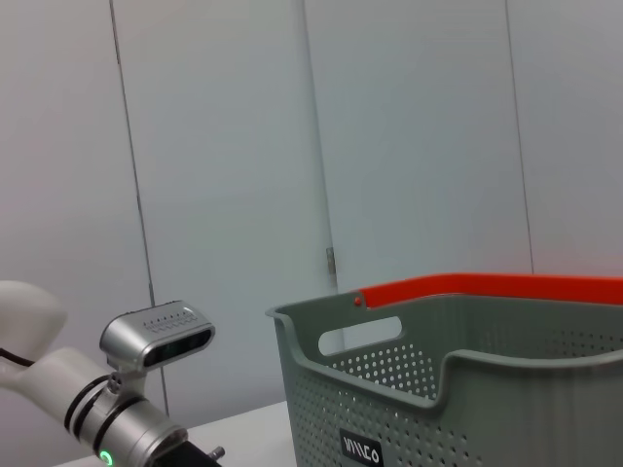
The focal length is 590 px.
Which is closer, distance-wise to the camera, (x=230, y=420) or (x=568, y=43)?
(x=568, y=43)

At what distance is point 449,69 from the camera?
0.716 m

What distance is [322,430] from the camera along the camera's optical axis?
50.9cm

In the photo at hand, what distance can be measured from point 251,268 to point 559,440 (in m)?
0.666

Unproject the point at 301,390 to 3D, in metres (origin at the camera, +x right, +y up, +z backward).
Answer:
(-0.014, -0.141, -0.536)

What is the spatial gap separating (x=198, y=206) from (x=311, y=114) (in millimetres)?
240

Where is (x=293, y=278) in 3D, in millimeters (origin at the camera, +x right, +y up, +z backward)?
(-39, -71, -963)

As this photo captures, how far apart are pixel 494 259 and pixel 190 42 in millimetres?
541

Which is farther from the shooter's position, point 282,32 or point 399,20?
point 282,32

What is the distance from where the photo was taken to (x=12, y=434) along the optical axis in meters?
0.813

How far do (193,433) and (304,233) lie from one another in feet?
1.140

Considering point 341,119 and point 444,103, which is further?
point 341,119

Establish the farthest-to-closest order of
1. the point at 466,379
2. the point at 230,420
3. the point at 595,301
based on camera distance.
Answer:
the point at 230,420
the point at 595,301
the point at 466,379

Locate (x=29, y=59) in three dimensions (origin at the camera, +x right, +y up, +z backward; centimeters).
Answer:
(-38.7, 23.7, -80.1)

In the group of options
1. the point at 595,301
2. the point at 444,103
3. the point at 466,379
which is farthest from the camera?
the point at 444,103

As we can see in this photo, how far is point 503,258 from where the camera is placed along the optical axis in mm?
682

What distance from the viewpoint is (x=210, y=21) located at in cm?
89.3

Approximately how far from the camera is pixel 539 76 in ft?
2.004

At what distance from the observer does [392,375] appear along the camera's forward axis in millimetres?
667

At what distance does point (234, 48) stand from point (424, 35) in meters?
0.313

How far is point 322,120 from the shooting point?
95.0 cm

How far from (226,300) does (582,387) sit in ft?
2.221

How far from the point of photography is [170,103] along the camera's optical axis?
87.5 cm
